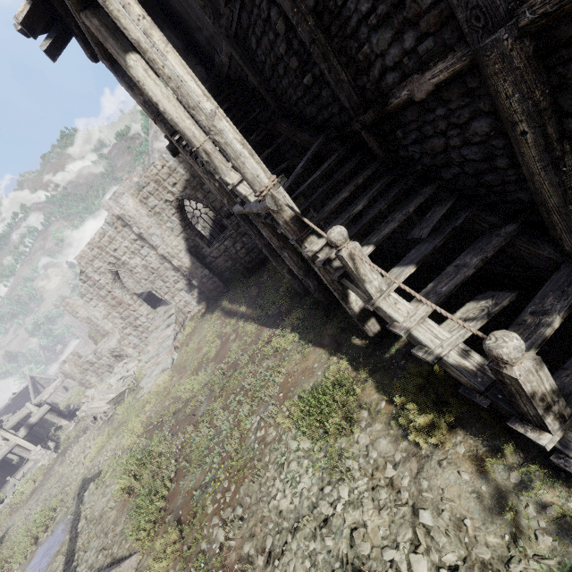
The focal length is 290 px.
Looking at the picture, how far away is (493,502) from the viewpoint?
3.21 m

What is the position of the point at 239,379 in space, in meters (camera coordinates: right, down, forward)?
(-1.46, 2.97, 9.10)

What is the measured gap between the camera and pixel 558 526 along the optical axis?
9.14ft

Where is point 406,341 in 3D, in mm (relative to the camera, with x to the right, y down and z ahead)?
(2397, 1114, 5703)

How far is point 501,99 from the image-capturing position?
2.90 meters

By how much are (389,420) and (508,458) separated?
1.65m

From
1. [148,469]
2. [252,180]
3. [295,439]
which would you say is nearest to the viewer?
[252,180]

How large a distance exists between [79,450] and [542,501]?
20.6 metres

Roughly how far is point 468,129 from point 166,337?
1736cm

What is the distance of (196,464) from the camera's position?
7.39 metres

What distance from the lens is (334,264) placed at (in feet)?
15.7

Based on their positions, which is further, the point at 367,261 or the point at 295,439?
the point at 295,439

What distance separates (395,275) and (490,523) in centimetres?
304

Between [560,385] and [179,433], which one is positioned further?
[179,433]

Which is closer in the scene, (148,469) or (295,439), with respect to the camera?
(295,439)

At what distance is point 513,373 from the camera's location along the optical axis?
2.53 meters

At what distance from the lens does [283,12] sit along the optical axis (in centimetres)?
463

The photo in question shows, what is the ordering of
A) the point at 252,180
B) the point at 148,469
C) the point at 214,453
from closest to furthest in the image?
the point at 252,180
the point at 214,453
the point at 148,469

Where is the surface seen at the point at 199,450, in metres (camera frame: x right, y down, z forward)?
(-2.37, 4.53, 7.85)

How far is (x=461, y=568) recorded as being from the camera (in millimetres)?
3021

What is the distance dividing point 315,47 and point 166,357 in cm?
1559

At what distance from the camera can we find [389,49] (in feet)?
12.0

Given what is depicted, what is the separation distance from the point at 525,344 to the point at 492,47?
3.14 m
